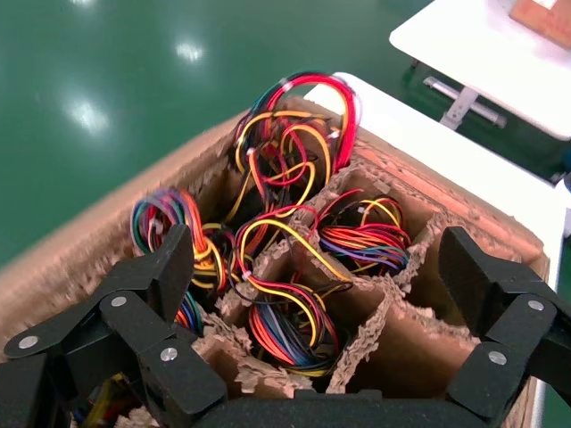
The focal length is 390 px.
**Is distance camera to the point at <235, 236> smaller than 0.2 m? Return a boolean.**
false

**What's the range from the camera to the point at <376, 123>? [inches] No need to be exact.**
32 in

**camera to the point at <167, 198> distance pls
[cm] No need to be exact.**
23 cm

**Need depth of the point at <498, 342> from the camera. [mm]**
88 mm

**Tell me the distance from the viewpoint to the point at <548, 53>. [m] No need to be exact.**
1.35 m

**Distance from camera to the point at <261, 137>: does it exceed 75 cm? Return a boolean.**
false

